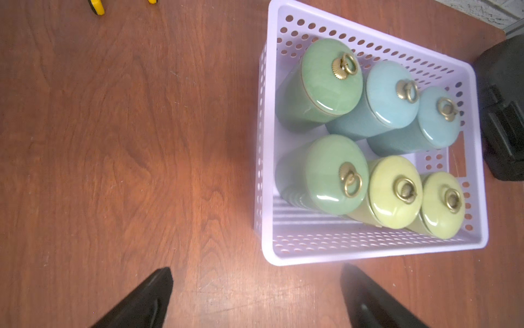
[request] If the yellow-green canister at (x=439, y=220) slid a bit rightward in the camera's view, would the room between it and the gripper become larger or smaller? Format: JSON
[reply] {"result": "larger"}
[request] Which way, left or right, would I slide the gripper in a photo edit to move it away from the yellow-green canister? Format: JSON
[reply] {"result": "left"}
